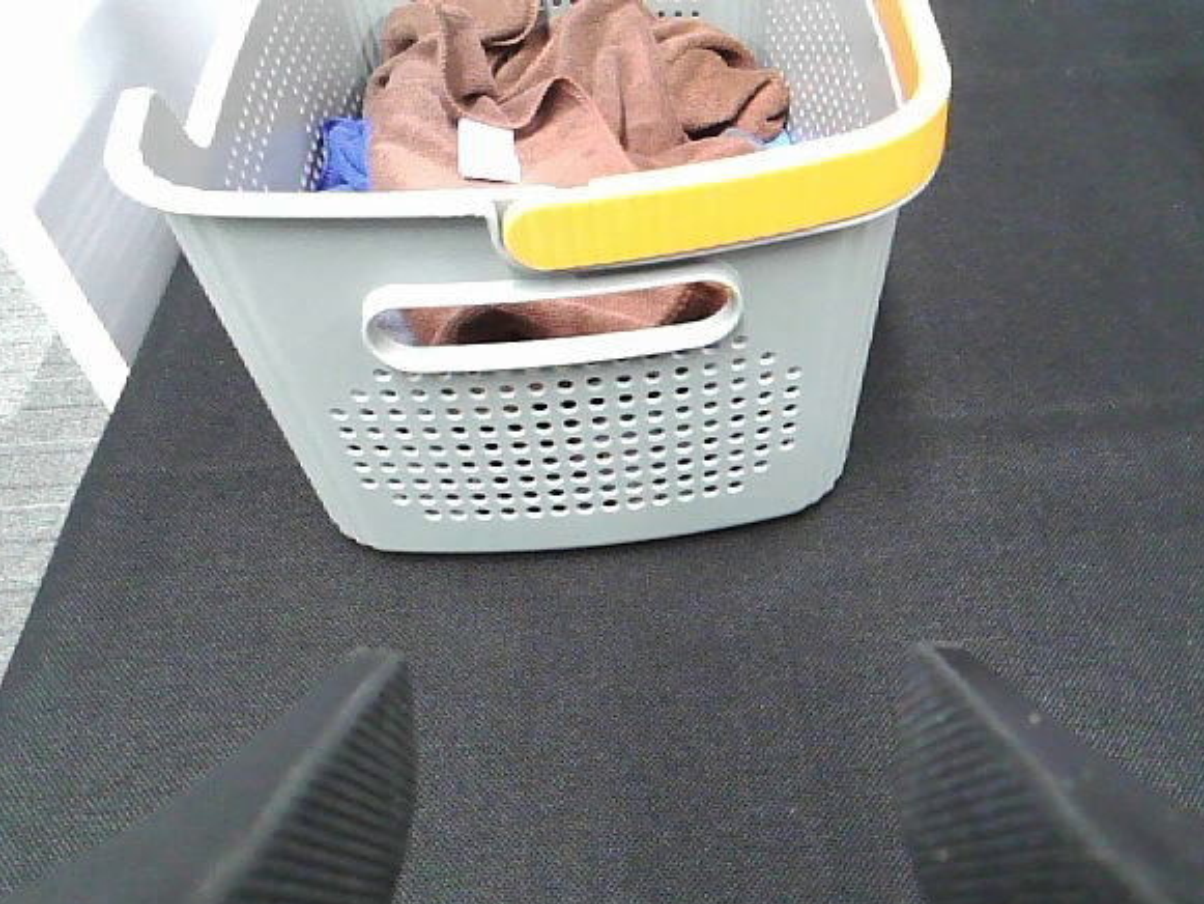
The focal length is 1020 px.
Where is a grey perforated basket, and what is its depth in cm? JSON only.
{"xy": [593, 446], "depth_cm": 38.5}
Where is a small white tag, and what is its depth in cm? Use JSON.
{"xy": [488, 156], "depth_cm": 46.8}
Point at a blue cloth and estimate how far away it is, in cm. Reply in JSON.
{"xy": [340, 150], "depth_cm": 51.1}
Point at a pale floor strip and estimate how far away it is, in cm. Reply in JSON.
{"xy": [44, 479], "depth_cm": 129.8}
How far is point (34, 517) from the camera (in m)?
1.261
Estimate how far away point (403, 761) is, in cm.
11.8
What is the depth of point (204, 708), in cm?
40.3
